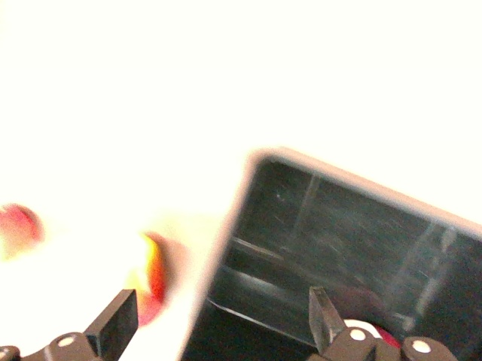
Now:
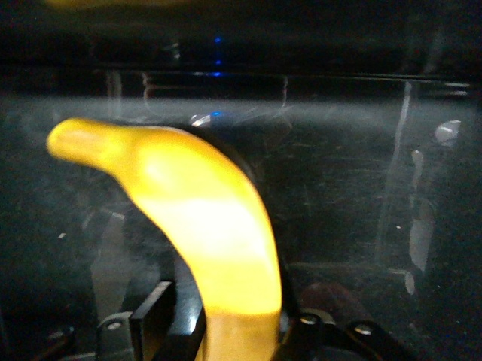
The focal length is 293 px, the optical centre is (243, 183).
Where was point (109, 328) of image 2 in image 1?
on the gripper
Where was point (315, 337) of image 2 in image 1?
on the gripper
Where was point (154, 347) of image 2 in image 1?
on the gripper
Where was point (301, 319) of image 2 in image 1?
on the gripper
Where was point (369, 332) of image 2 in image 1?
on the gripper
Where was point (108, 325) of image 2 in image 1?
on the gripper
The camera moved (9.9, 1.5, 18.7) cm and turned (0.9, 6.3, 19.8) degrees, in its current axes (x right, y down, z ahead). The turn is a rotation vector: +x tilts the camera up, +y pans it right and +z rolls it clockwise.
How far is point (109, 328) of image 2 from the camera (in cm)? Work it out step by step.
In image 1: it moves with the camera, so can't triangulate
Depth ≈ 11.1 cm
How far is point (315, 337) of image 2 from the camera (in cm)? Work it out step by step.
In image 1: it moves with the camera, so can't triangulate
Depth ≈ 10.3 cm
